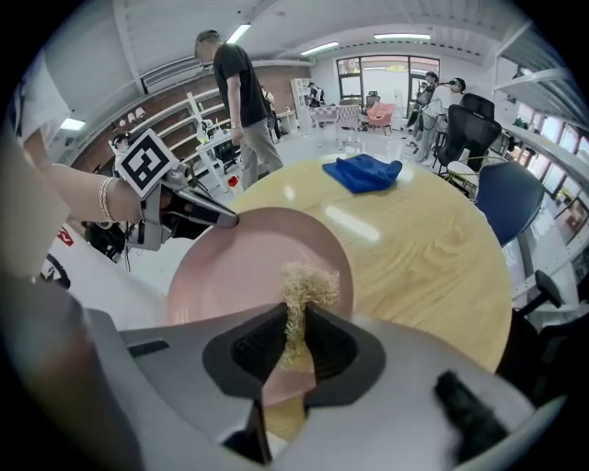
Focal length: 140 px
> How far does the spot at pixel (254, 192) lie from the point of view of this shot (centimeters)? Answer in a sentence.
The depth of the spot at pixel (254, 192) is 33.2 cm.
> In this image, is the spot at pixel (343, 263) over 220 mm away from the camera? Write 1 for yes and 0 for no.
0
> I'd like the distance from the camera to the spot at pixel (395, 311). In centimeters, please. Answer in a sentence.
From where the picture was taken, the spot at pixel (395, 311) is about 12.4 cm away.
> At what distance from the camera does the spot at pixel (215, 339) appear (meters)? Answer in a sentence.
The estimated depth of the spot at pixel (215, 339) from the camera is 0.050 m.
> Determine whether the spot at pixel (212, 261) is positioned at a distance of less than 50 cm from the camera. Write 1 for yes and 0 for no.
1
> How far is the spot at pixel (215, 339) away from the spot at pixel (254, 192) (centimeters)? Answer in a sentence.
The spot at pixel (215, 339) and the spot at pixel (254, 192) are 33.1 cm apart.
